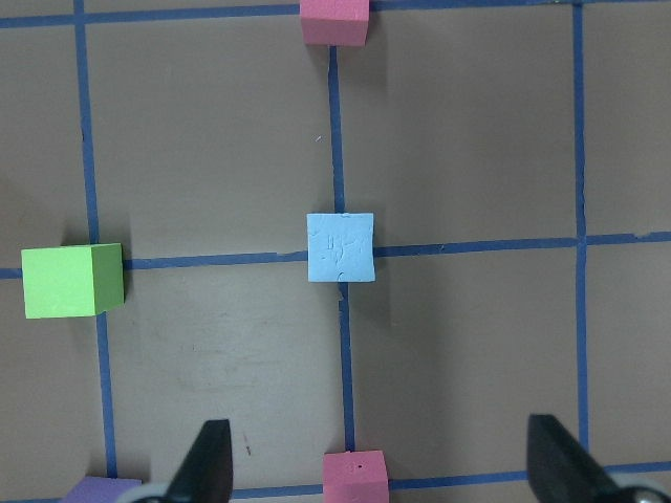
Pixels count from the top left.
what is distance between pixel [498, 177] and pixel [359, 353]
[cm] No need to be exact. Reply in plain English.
Between pixel [498, 177] and pixel [359, 353], the distance is 22 centimetres.
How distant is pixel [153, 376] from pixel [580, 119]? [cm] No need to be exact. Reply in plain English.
The actual distance between pixel [580, 119] and pixel [153, 376] is close to 49 centimetres.
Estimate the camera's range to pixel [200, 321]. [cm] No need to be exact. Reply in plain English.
Relative to the camera, pixel [200, 321] sits at a depth of 48 centimetres.
